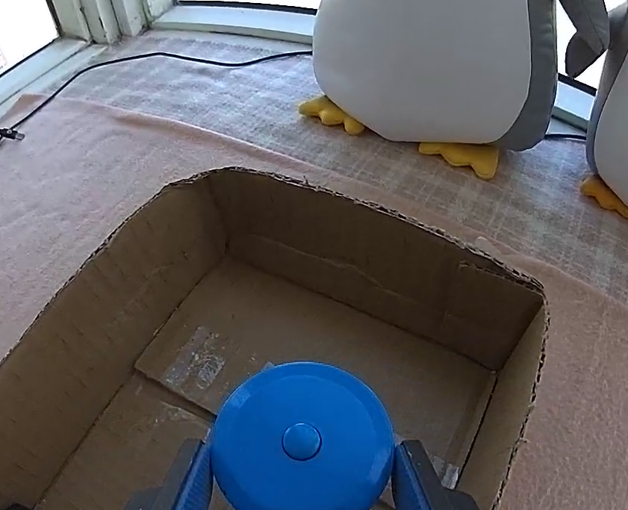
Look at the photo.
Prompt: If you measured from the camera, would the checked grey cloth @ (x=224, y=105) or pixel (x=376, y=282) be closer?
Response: Pixel (x=376, y=282).

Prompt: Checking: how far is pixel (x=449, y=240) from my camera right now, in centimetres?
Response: ~16.8cm.

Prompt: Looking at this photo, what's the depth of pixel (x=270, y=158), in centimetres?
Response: ~30.9cm.

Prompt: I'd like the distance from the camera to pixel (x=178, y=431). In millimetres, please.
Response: ~184mm.

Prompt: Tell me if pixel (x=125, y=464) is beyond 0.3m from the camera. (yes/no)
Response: No.

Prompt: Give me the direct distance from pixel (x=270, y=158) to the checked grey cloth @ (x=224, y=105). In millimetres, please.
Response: ~97mm.

